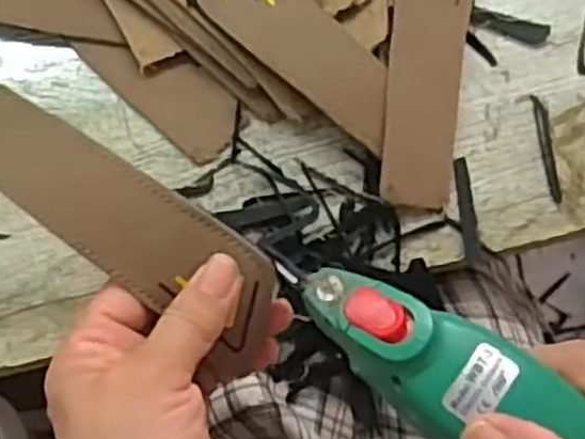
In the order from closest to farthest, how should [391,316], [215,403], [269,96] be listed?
[391,316]
[215,403]
[269,96]

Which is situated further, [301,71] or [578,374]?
[301,71]

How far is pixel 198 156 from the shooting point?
42.5 centimetres

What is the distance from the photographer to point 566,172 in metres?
0.425

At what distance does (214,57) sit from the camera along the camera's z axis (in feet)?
1.407

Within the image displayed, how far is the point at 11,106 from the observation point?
335 millimetres

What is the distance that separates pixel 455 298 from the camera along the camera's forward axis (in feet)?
1.400

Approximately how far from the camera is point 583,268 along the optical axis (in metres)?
0.973

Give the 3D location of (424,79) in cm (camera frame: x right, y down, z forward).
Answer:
(6.4, -6.7, 41.9)

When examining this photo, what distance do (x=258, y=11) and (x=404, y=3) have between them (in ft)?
0.234

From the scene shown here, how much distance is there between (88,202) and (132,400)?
82 millimetres

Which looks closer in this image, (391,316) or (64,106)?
(391,316)

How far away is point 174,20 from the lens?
43.0cm

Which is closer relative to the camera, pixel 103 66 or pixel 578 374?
pixel 578 374

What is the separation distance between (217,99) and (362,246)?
0.104 metres

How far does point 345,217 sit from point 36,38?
7.40 inches

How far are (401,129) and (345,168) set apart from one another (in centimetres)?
3.5

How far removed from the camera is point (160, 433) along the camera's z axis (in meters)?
0.262

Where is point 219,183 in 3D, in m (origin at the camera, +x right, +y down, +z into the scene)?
(-0.036, -0.018, 0.420)

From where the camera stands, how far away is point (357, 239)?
0.409 m

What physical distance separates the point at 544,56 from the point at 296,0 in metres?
0.131

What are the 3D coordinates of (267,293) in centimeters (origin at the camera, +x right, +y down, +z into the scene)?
(-0.9, 2.8, 31.9)

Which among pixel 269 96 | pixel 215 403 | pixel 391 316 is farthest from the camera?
pixel 269 96
